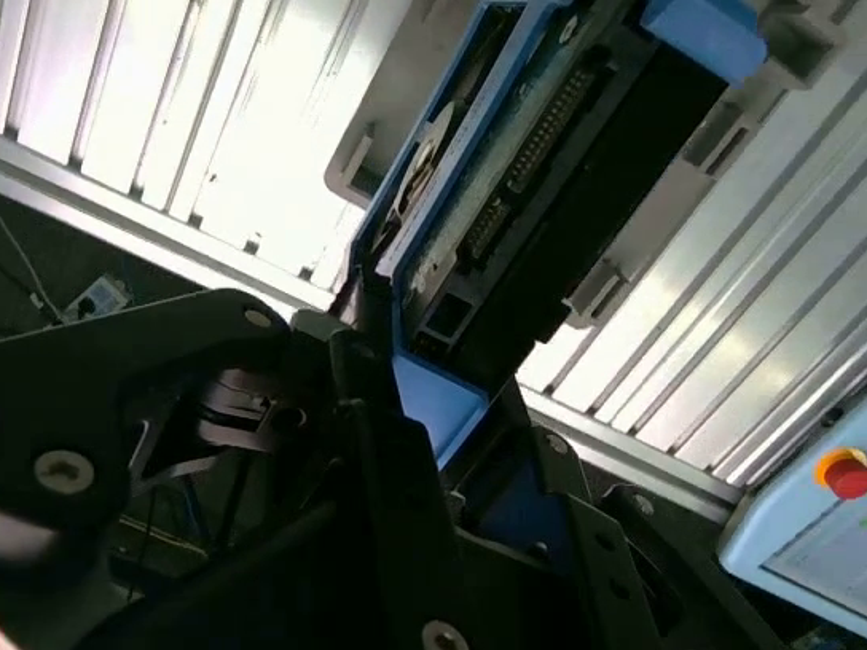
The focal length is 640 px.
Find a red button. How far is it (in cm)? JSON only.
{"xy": [850, 478], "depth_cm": 45.0}
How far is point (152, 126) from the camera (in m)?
0.384
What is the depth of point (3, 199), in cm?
123.8
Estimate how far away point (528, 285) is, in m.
0.110
